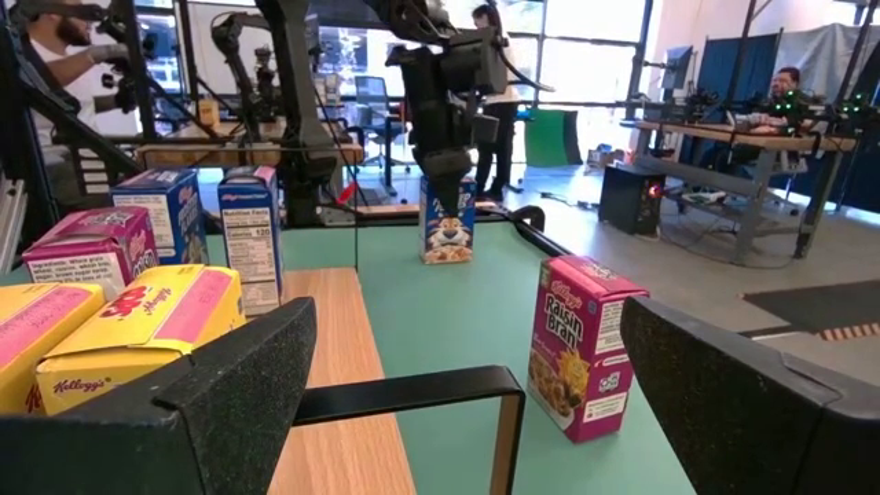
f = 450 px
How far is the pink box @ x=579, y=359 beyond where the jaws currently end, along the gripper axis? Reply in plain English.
Close to 17.3 cm.

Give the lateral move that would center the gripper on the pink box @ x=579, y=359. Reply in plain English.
It's 9.0 cm right.

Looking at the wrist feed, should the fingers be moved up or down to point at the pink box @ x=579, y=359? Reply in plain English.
That's a move down.

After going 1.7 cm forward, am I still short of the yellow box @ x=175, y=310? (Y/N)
Y

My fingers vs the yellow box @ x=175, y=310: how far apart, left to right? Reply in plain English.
10.1 cm left, more or less.

